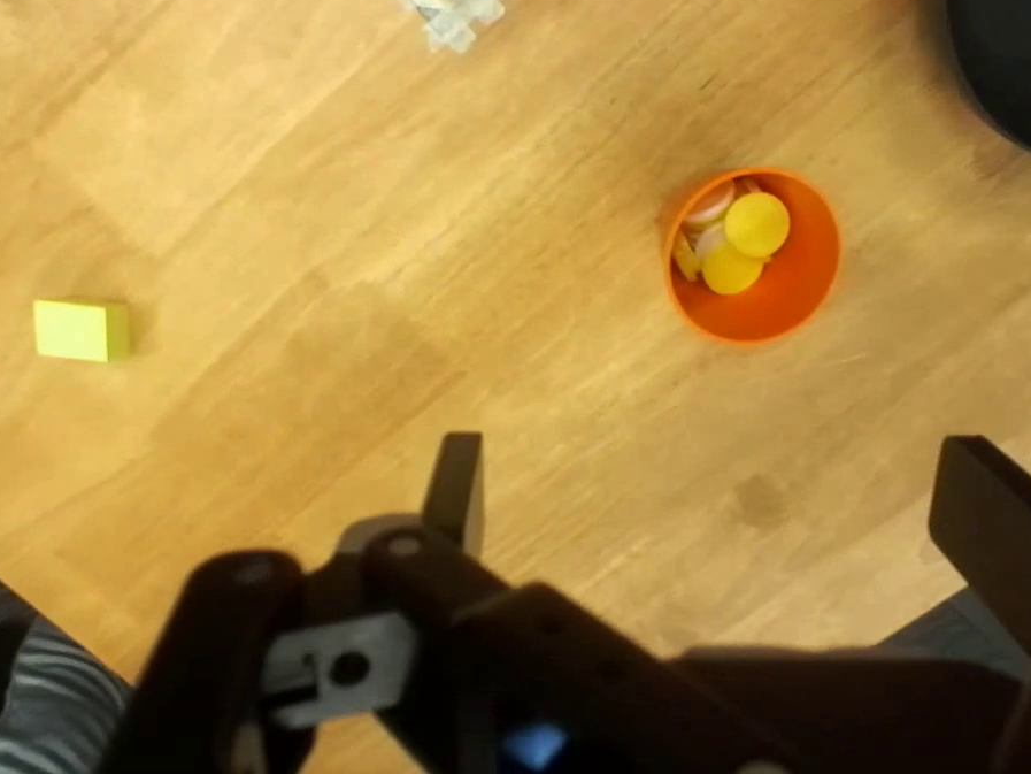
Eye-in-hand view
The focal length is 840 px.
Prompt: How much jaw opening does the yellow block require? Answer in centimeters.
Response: 2.9

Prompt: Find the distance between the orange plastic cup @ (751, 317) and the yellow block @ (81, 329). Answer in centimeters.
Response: 32.9

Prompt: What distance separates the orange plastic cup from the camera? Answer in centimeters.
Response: 39.7

